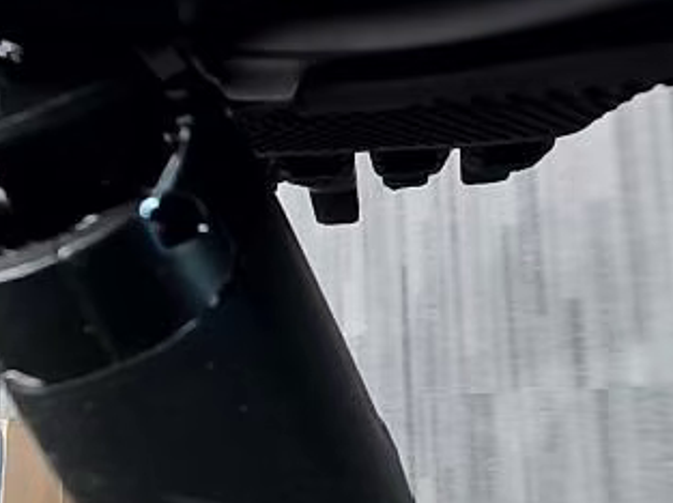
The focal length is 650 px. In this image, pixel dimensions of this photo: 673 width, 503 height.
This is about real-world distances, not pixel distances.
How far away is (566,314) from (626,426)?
0.114 metres

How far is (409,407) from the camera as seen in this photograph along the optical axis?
695 mm

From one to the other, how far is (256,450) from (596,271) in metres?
0.603

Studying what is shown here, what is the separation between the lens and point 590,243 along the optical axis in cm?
61.4

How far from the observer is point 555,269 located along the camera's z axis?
629mm

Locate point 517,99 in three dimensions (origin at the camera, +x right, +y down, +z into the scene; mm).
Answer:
(19, -15, 68)

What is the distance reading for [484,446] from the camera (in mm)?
636

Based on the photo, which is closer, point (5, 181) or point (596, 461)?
point (5, 181)

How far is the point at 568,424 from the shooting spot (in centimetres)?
59.3

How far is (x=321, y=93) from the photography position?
0.063 meters

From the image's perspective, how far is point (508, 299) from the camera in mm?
651

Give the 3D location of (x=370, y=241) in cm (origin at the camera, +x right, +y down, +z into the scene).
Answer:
(4.0, -1.0, 76.8)

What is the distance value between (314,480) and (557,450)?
598 mm

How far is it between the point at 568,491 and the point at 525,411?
81 millimetres

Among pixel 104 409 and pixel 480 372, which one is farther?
pixel 480 372

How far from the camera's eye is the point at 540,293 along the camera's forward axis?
0.633 meters

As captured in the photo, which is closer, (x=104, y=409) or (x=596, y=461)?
(x=104, y=409)

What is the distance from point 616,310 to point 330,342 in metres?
0.587

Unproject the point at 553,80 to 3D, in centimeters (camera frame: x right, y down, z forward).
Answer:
(2.1, -1.6, 6.4)

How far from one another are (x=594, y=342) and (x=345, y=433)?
0.586 metres

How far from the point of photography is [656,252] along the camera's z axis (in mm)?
578
